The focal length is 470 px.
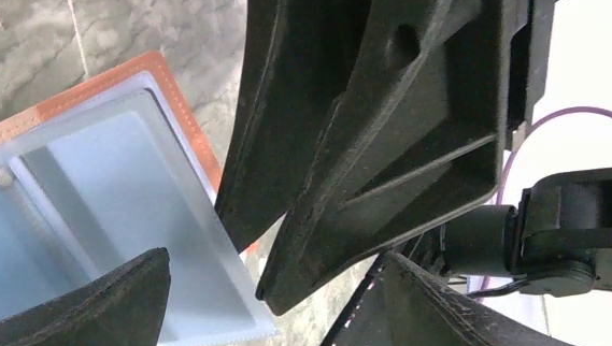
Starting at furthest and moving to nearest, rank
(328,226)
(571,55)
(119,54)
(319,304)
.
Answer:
(571,55) → (319,304) → (119,54) → (328,226)

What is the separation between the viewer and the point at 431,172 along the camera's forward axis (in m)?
0.147

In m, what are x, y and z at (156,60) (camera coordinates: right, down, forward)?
(-0.065, -0.049, 0.204)

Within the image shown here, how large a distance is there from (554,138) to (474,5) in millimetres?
588

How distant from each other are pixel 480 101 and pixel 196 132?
129mm

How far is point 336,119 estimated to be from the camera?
117 mm

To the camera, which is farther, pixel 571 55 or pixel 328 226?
pixel 571 55

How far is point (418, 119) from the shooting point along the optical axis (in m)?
0.132

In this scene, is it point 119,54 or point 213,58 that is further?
point 213,58

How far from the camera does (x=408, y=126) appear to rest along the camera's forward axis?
0.130 metres

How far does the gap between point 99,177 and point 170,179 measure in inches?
0.84

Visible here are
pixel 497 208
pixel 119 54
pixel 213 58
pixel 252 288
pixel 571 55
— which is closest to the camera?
pixel 252 288

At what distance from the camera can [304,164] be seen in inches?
6.28

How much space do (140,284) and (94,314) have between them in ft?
0.094

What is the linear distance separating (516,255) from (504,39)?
0.941 ft

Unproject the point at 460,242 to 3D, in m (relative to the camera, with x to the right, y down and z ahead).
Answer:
(0.130, 0.058, 0.388)

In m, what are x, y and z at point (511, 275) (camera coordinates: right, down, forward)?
(0.163, 0.081, 0.366)

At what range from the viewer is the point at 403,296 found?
120 mm

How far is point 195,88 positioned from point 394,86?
136 mm

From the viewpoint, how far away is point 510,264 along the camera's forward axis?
362 mm

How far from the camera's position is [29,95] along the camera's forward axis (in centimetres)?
16.1

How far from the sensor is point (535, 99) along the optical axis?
0.465 ft

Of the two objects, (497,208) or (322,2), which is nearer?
(322,2)
